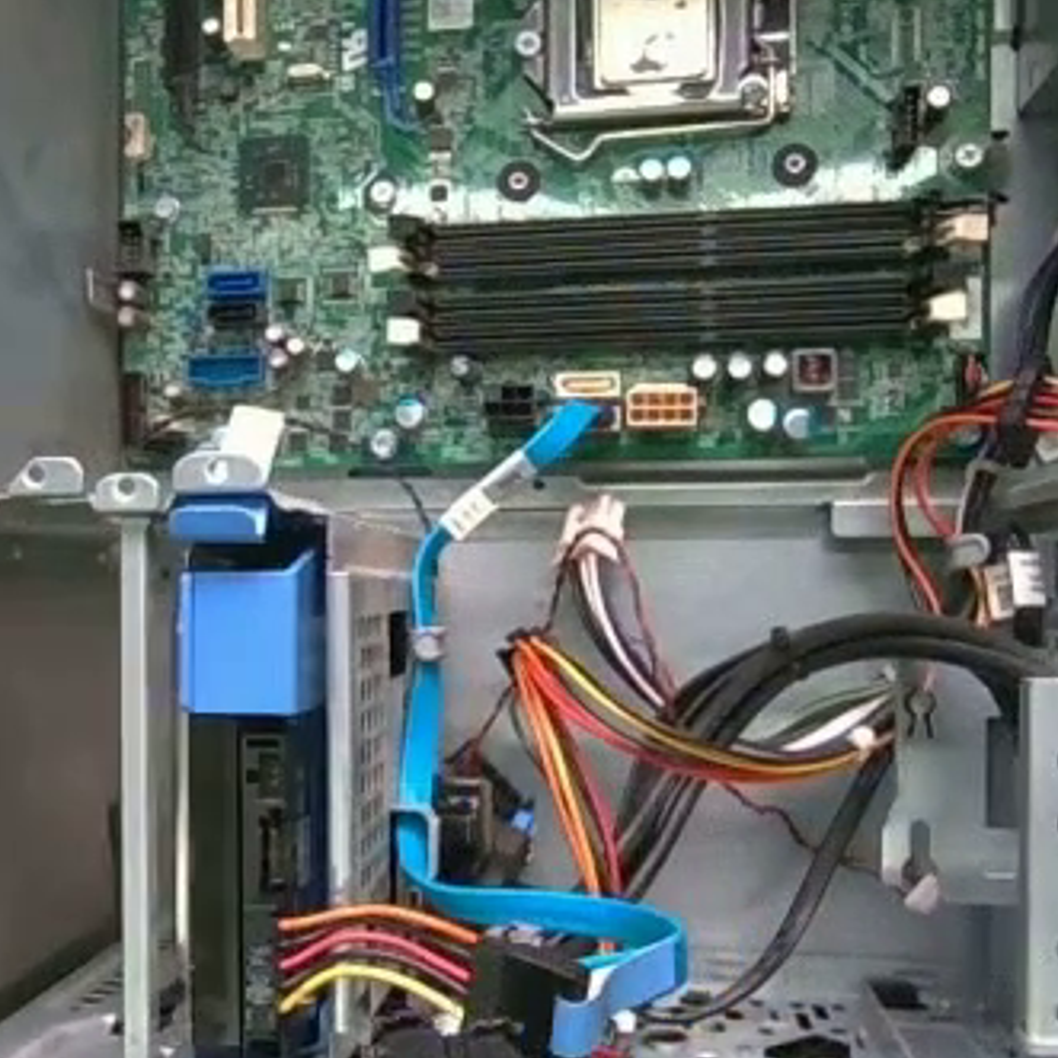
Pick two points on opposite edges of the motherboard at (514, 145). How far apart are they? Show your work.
Real size ≈ 24.5 cm
Opposite edges: (126, 145), (992, 145)
Size in the image = 992 − 126 = 866 px
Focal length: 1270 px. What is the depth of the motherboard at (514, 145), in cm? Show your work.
Depth = focal length × real size ÷ size in the image = 1270 × 24.5 ÷ 866 = 35.9 cm
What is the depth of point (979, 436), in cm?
33.6
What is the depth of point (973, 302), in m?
0.34
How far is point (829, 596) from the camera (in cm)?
35.7
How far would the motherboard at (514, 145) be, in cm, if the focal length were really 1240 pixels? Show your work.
Depth = focal length × real size ÷ size in the image = 1240 × 24.5 ÷ 866 = 35.1 cm
